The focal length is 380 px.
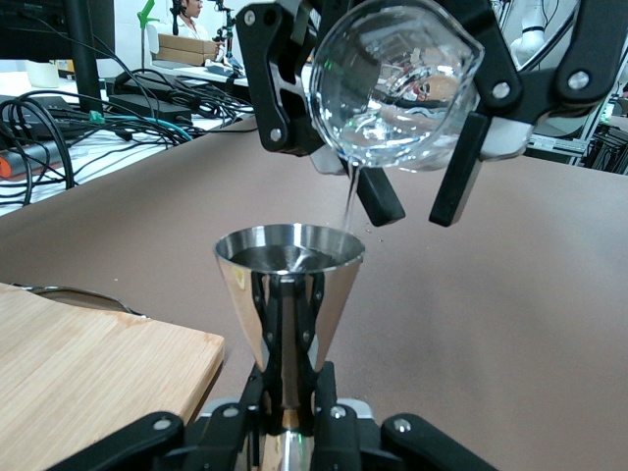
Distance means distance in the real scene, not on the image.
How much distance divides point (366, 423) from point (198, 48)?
2.38 meters

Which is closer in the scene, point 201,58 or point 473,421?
point 473,421

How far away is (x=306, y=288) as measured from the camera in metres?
0.10

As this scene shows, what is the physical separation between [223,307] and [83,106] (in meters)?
0.61

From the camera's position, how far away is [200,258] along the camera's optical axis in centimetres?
37.8

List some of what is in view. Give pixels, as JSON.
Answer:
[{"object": "steel jigger", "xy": [289, 265]}, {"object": "beaker", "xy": [392, 89]}]

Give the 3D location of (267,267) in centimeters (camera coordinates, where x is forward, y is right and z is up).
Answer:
(12.6, -1.7, -0.9)

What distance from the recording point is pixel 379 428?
11.7cm

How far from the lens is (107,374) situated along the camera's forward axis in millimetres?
222

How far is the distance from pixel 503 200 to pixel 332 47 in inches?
25.06

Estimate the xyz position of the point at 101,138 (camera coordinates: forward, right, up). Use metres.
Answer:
(0.680, -0.389, 0.181)

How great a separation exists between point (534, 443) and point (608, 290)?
293 millimetres

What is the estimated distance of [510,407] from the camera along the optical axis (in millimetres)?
267

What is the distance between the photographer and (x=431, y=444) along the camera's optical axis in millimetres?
101

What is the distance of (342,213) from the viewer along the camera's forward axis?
53.0 cm

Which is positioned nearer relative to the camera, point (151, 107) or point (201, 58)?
point (151, 107)

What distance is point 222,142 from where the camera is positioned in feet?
2.52

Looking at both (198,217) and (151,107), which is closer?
(198,217)
